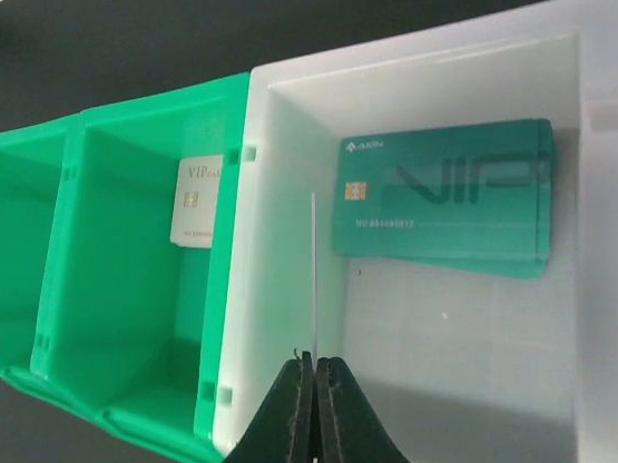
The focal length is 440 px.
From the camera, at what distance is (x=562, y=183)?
0.175 meters

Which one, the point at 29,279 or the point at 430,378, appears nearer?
the point at 430,378

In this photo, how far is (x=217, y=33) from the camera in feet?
1.000

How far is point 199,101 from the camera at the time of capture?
18.6 centimetres

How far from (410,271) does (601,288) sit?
103 mm

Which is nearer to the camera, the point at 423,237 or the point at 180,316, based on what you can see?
the point at 423,237

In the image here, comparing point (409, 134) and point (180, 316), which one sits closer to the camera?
point (409, 134)

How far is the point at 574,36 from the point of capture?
0.379ft

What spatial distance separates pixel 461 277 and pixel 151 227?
0.181 metres

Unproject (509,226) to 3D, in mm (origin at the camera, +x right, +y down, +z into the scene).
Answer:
(77, -2, 169)

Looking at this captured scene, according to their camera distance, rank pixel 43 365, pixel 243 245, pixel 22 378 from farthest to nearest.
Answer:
1. pixel 22 378
2. pixel 43 365
3. pixel 243 245

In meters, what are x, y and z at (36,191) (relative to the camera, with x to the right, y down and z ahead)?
(-0.204, -0.030, 0.320)

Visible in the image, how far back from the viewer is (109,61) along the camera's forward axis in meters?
0.374

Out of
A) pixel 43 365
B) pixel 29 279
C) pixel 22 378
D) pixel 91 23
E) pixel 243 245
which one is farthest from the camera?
pixel 91 23

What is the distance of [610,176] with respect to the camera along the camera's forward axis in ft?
0.345

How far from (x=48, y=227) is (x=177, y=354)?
15.2 centimetres

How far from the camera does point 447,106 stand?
16.7 centimetres

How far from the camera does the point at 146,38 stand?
13.80 inches

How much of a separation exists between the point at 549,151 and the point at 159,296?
223 millimetres

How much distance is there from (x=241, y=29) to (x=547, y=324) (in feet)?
0.834

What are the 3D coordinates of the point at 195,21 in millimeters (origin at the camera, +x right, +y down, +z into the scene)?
(-85, -156, 320)

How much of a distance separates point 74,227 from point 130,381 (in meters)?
0.096

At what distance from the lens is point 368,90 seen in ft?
0.528
